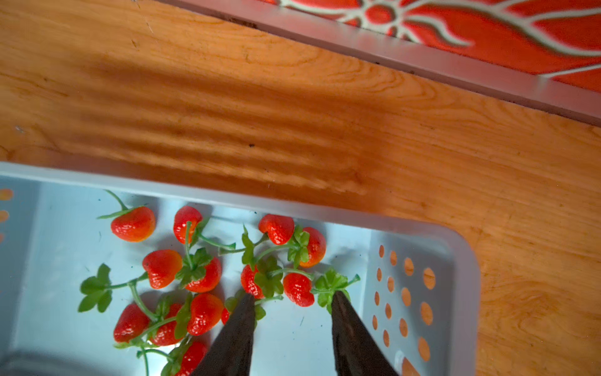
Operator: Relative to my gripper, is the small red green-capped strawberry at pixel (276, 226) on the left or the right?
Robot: Left, judging by the image.
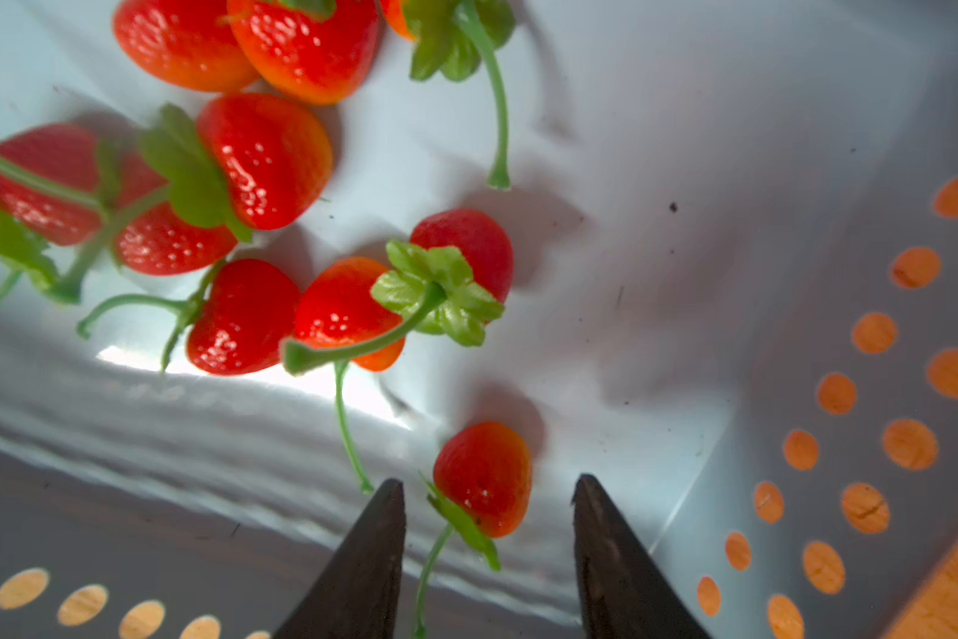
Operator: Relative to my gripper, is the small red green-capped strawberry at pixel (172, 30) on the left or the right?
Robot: Left, judging by the image.
